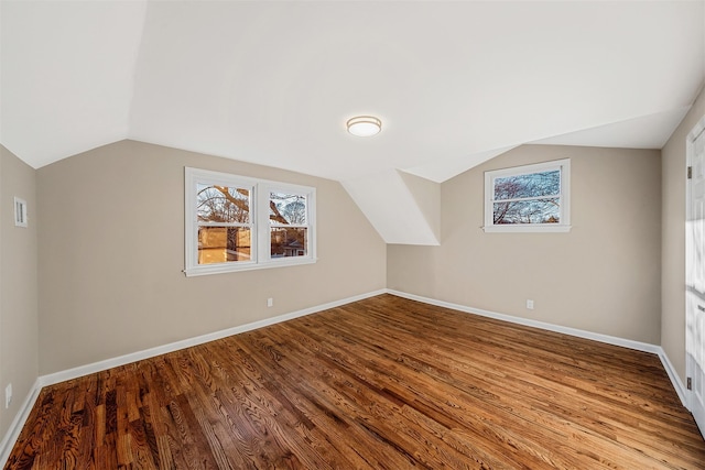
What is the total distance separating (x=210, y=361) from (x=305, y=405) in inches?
50.9

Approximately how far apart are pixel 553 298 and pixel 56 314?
546 centimetres

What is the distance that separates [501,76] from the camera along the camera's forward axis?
1766 mm

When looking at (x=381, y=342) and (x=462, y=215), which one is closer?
(x=381, y=342)

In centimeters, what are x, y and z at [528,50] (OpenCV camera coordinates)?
(102, -107, 153)

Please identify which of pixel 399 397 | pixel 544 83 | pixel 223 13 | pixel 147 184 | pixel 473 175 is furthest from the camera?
pixel 473 175

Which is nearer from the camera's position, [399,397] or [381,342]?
[399,397]

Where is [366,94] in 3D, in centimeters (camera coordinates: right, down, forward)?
(11, -108, 203)

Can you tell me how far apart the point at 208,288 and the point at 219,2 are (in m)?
2.88

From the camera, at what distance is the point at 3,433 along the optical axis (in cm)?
162

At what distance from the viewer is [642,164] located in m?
2.94

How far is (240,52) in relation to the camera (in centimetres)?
160

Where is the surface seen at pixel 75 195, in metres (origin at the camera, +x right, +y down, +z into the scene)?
(-2.55, -0.37, 2.43)

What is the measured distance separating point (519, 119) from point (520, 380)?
91.4 inches

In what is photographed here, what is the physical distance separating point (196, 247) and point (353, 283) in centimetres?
276

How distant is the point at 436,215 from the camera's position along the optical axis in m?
4.64

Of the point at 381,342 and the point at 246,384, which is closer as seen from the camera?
the point at 246,384

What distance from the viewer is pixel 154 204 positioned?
2.86 meters

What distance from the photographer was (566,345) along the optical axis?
3141 millimetres

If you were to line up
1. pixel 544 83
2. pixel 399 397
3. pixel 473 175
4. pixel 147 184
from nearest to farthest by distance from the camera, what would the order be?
pixel 544 83, pixel 399 397, pixel 147 184, pixel 473 175

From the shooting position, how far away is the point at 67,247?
7.88ft

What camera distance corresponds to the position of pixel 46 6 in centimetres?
91

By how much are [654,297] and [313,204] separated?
4.40 metres
